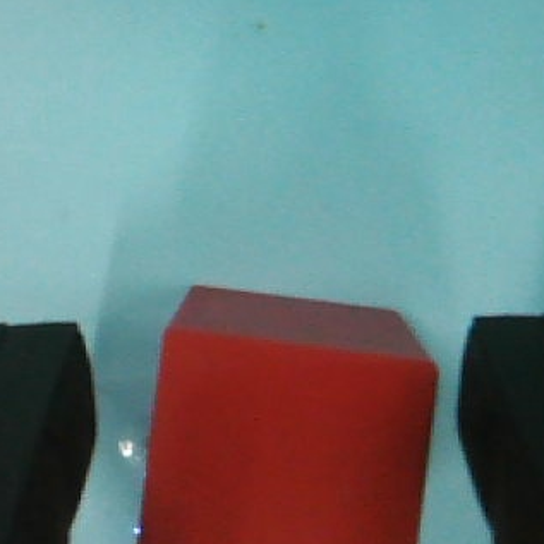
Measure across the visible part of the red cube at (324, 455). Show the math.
Actual size ≈ 3.6 cm
Endpoints: (151, 433), (426, 468)
Size in pixels = √((426 − 151)² + (468 − 433)²) = 277 px
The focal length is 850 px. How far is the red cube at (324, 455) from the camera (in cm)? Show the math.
Depth = focal length × actual size / size in pixels = 850 × 3.6 / 277 = 11.0 cm
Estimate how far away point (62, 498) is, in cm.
9.8
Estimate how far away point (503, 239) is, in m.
0.15
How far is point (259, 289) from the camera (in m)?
0.15
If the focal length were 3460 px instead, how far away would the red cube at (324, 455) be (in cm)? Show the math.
Depth = focal length × actual size / size in pixels = 3460 × 3.6 / 277 = 45.0 cm
